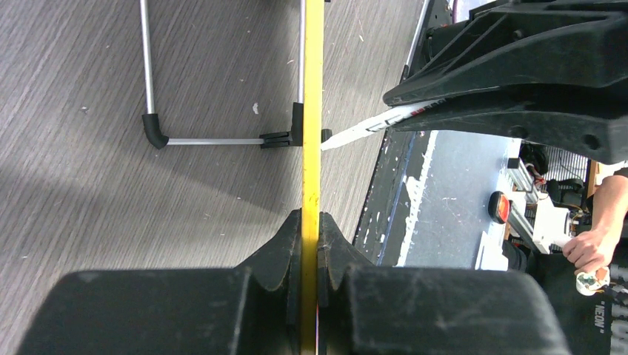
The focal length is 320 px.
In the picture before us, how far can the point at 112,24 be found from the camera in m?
0.212

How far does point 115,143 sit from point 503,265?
88.9 centimetres

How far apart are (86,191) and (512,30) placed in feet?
0.883

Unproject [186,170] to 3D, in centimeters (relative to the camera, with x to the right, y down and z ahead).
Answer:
(-10.0, -0.7, 25.2)

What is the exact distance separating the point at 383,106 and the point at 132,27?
305 mm

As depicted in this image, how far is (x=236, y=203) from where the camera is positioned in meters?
0.284

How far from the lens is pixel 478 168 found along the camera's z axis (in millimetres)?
679

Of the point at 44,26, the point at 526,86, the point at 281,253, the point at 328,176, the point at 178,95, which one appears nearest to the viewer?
the point at 281,253

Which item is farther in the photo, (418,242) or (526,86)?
(418,242)

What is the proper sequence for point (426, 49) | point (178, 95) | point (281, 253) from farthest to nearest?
point (426, 49)
point (178, 95)
point (281, 253)

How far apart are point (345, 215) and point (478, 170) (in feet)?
1.403

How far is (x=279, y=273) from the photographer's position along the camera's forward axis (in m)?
0.077

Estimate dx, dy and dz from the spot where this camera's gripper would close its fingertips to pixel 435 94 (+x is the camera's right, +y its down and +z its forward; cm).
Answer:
(7.1, -6.6, 3.1)

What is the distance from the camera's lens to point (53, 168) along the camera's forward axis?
195 mm

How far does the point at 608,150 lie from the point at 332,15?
301 mm

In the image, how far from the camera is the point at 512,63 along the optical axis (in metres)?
0.142

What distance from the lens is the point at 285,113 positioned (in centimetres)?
31.8

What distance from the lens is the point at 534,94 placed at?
0.516 ft

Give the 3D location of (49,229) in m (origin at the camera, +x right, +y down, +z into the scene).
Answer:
(-0.163, 0.031, 0.195)

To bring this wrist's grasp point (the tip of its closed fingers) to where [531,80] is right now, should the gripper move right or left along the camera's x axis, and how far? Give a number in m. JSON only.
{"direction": "right", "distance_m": 0.098}

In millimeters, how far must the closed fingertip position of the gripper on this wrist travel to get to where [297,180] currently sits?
185

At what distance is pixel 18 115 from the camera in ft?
0.600

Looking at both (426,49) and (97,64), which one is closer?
(97,64)

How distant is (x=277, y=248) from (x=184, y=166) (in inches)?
7.12

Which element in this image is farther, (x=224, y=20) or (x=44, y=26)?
(x=224, y=20)

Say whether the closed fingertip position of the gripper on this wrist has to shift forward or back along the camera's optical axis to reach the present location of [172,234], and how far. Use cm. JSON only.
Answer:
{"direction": "forward", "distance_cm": 9.7}

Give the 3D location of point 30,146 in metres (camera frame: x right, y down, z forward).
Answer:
(-0.167, -0.019, 0.187)
